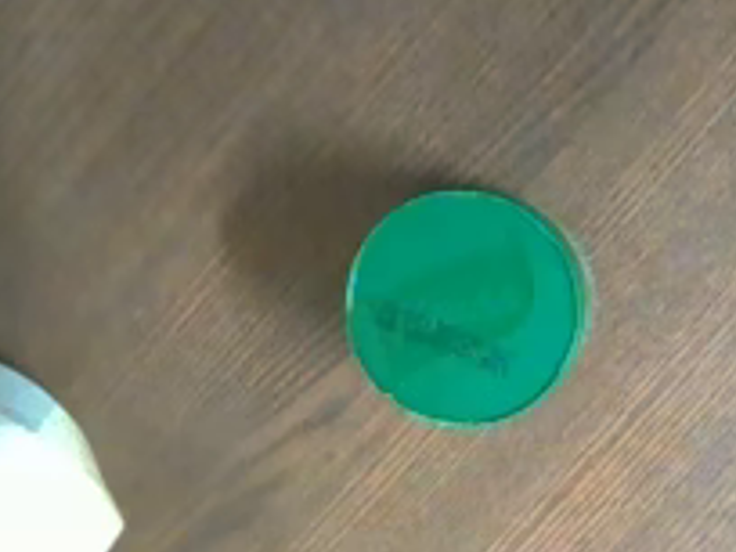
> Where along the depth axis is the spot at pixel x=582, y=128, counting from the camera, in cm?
40.4 cm
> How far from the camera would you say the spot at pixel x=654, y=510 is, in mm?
404 mm
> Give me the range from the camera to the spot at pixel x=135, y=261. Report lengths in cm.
44.5 cm
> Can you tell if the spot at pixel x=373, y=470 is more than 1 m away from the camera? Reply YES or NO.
NO
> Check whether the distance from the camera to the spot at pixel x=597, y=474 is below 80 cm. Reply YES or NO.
YES
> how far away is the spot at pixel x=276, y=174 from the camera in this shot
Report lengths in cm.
43.1 cm
